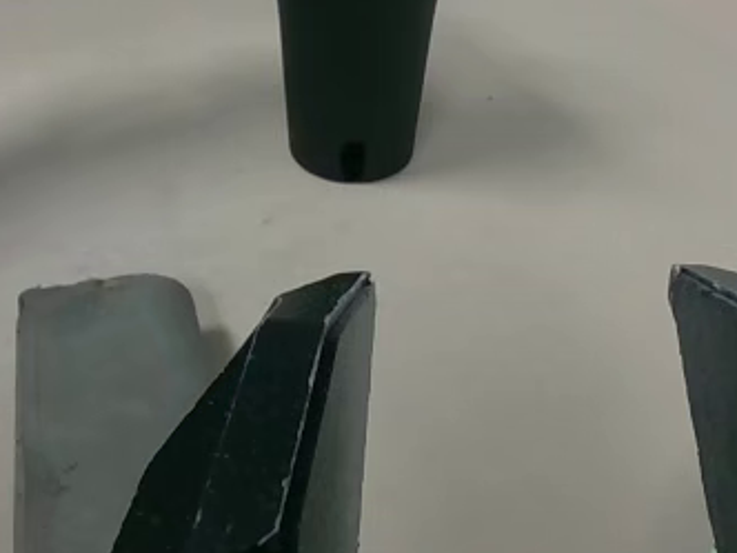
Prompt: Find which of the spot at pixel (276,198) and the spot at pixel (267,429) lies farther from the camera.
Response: spot at pixel (276,198)

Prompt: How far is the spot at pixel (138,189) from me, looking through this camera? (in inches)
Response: 15.1

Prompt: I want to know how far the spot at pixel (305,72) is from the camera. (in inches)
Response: 14.6

